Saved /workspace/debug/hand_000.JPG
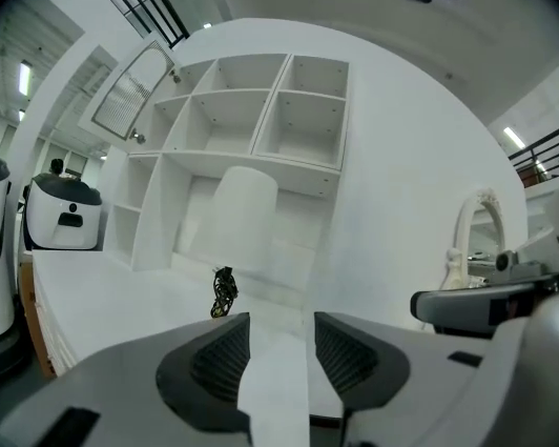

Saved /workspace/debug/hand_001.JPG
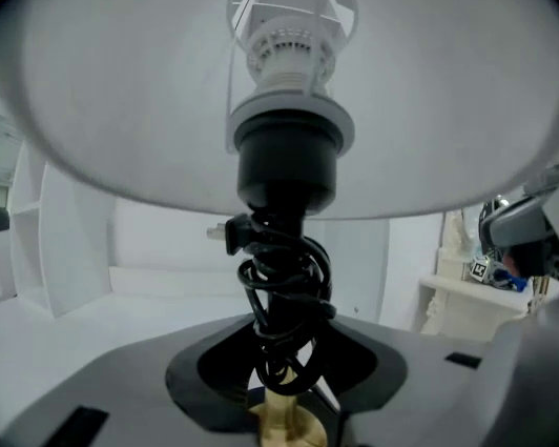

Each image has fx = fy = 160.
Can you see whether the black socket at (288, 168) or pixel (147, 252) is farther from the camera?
pixel (147, 252)
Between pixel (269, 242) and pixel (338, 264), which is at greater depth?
pixel (338, 264)
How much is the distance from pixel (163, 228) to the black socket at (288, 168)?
roughly 48.9 centimetres
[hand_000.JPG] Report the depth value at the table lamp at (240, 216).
roughly 25.1 centimetres
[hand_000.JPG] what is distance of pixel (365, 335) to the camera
roughly 6.4 centimetres
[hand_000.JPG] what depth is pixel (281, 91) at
roughly 51.9 centimetres
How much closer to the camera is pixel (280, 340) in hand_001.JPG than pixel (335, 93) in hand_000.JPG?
63.5 centimetres
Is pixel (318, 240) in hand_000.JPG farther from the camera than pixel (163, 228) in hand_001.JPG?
yes
